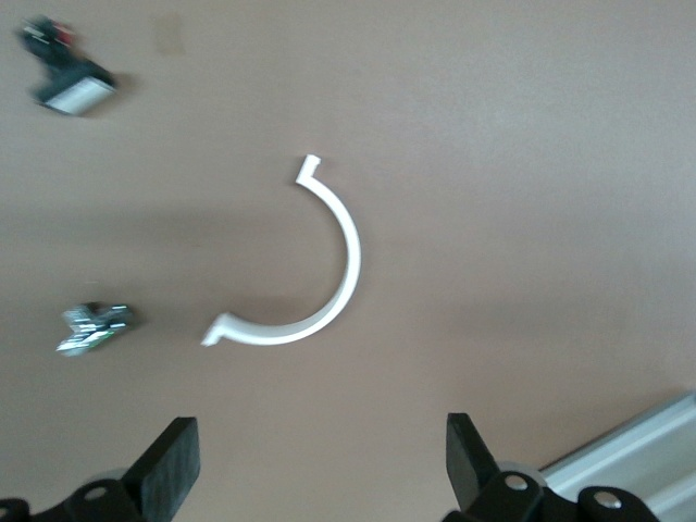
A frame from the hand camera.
the spot at 256,328 depth estimate	39.5 centimetres
nearer item, the spot at 133,277 vs the spot at 569,362	the spot at 133,277
the spot at 609,113–the spot at 450,448 distance	38.0 centimetres
larger camera distance the spot at 450,448 or the spot at 613,334	the spot at 613,334
